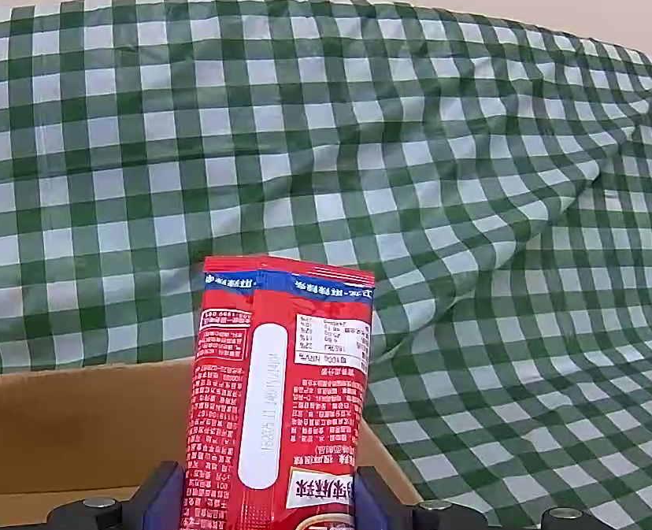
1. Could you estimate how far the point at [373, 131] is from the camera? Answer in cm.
The camera sees the point at [373, 131] at a depth of 69.3 centimeters.
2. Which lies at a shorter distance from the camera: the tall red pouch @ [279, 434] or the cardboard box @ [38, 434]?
Of the tall red pouch @ [279, 434] and the cardboard box @ [38, 434], nearest the camera position is the tall red pouch.
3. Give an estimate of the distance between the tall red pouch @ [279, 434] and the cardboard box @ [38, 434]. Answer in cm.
The Euclidean distance from the tall red pouch @ [279, 434] to the cardboard box @ [38, 434] measures 30.6 centimeters.
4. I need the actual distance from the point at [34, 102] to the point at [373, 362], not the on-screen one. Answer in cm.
The point at [34, 102] and the point at [373, 362] are 45.6 centimeters apart.
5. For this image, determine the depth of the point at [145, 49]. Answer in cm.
The distance between the lens and the point at [145, 49] is 61.8 centimeters.
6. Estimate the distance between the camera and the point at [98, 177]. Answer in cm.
The point at [98, 177] has a depth from the camera of 60.2 centimeters.
